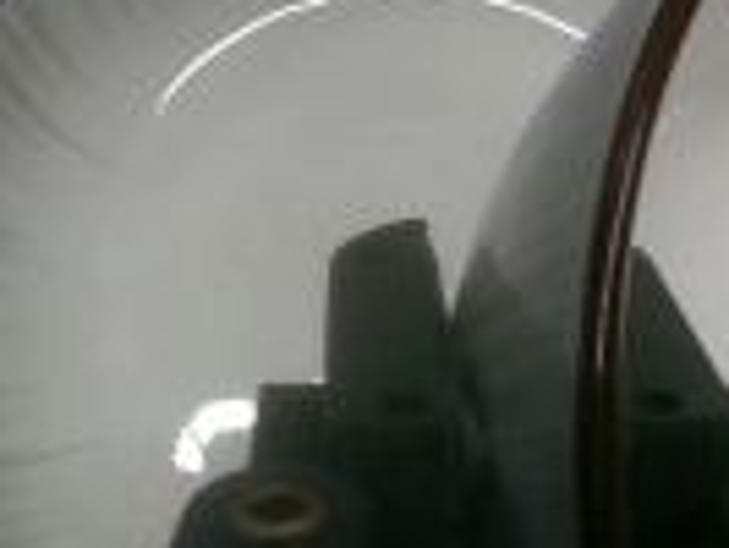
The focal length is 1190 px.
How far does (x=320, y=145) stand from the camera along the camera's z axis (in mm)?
203

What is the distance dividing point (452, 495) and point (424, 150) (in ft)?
0.447

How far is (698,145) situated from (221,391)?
0.089 metres

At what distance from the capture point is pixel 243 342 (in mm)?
189

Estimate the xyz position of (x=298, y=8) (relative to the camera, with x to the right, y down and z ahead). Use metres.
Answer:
(-0.011, -0.046, 0.207)

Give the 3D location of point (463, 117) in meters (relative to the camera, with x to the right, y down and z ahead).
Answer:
(0.018, -0.028, 0.213)

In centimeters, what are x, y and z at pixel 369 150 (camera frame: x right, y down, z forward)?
(0.1, -2.1, 20.6)

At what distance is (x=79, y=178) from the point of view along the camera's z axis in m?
0.184

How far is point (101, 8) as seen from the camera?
0.184 meters

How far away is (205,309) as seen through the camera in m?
0.189

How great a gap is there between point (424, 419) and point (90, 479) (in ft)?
0.341

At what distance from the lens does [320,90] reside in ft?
0.675

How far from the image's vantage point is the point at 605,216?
0.241 feet

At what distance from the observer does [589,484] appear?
6.9 cm

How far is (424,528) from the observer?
0.077 m
